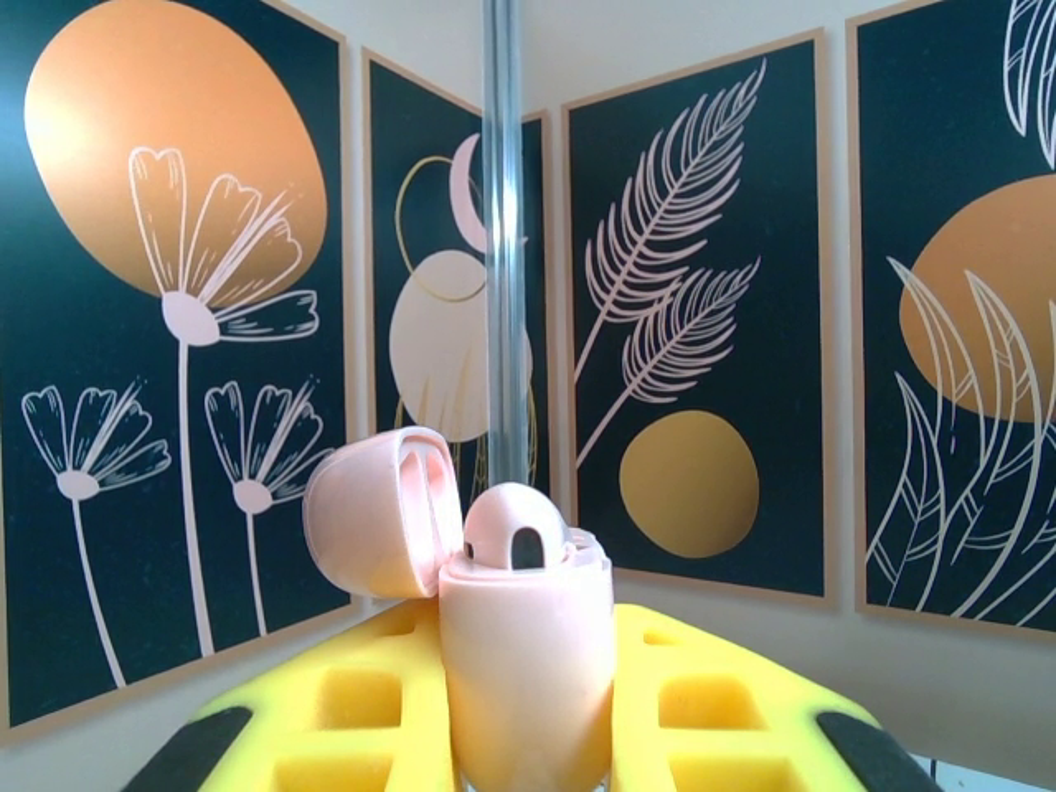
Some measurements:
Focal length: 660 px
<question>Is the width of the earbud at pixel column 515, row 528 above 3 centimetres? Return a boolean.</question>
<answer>false</answer>
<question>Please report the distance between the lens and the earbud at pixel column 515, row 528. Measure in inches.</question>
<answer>2.8 inches</answer>
